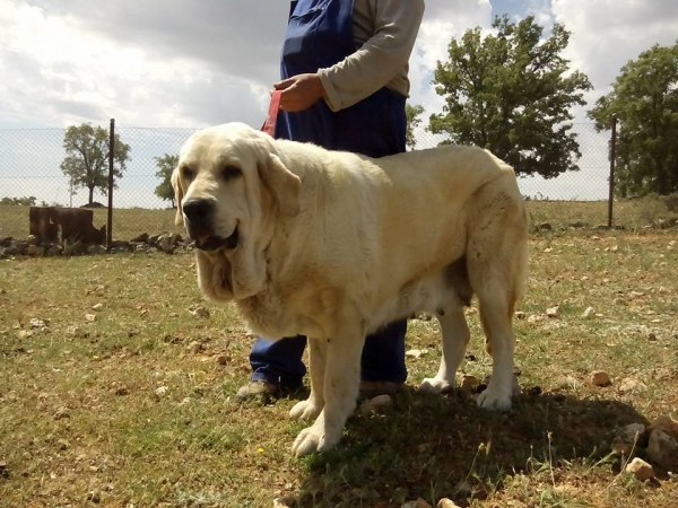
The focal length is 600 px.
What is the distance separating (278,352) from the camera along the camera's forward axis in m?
3.56

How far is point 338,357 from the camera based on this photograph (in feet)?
9.07

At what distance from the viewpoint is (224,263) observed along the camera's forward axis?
265 centimetres

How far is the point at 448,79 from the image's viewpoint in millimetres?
33156

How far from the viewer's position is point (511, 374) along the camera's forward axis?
326 cm

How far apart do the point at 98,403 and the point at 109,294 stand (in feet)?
11.9

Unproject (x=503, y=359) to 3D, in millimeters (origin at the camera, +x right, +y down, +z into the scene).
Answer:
(908, 584, 3299)

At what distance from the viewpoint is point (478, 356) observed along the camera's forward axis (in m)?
4.22

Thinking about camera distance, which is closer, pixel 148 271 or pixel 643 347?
pixel 643 347

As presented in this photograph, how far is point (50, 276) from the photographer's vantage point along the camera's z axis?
8086mm

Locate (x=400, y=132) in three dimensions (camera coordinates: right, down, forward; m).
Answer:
(0.37, -0.73, 3.61)

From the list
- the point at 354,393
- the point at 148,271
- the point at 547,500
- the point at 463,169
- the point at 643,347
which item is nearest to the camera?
the point at 547,500

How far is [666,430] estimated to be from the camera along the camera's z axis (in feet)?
8.53

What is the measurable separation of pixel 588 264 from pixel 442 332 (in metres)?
4.94

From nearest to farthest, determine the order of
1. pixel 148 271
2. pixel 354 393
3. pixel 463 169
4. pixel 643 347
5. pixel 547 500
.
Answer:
pixel 547 500 → pixel 354 393 → pixel 463 169 → pixel 643 347 → pixel 148 271

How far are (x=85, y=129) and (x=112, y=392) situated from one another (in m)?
12.4

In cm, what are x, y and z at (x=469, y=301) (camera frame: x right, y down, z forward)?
(77, 28, 353)

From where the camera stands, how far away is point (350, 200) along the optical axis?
2.87m

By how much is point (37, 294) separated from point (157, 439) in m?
4.68

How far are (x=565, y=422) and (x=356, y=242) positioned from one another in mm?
1337

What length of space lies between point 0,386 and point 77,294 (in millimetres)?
3283

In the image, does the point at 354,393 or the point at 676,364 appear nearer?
the point at 354,393

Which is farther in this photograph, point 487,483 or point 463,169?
point 463,169
